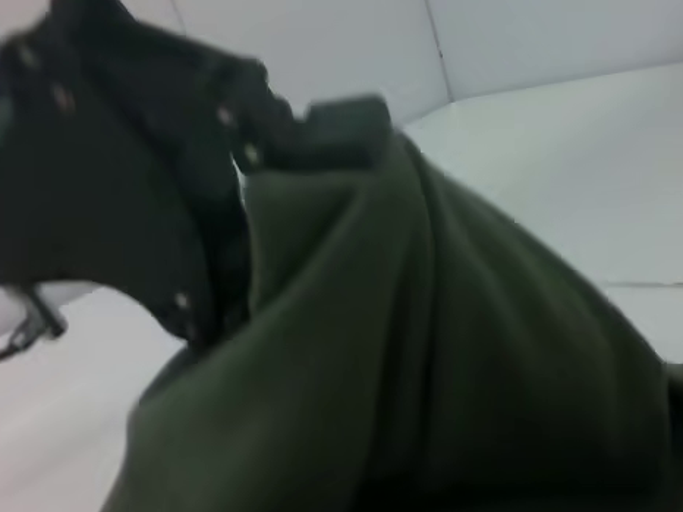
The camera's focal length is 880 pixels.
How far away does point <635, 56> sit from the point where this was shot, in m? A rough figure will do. 1.09 meters
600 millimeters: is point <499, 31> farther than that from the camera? Yes
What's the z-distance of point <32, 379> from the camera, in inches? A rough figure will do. 27 inches
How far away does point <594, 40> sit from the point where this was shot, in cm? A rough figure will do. 111 centimeters
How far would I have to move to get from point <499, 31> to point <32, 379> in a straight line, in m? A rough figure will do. 0.79 meters
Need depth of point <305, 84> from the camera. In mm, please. 1112 millimeters
